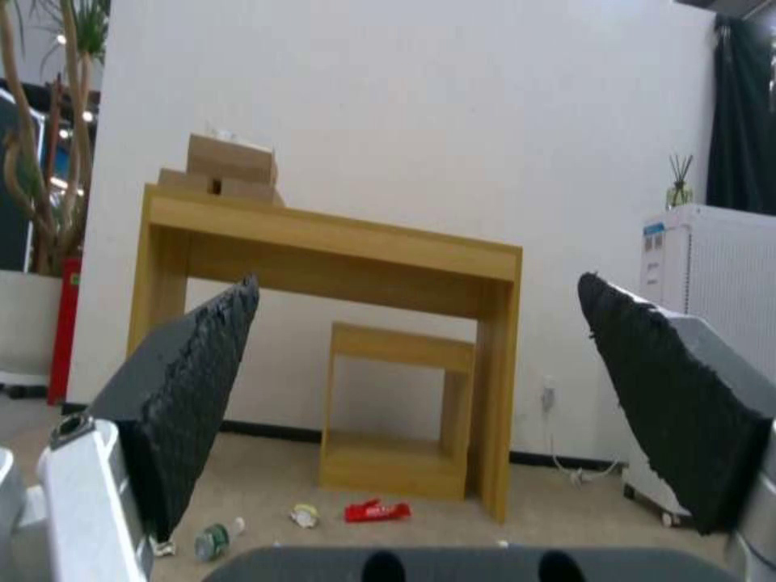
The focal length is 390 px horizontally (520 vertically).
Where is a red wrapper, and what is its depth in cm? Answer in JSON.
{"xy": [377, 510], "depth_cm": 130.7}
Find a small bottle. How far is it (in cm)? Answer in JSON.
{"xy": [215, 538], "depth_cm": 100.6}
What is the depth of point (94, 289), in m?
1.860
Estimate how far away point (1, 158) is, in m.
2.508
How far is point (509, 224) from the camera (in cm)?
213.5
